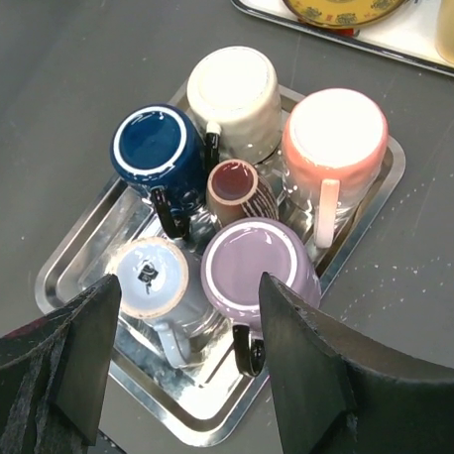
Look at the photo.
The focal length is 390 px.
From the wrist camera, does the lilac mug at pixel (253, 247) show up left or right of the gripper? right
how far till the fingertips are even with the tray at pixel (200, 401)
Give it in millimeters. 29
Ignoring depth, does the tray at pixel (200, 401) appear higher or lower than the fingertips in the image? lower
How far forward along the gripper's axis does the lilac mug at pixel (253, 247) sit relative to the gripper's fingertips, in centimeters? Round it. 10
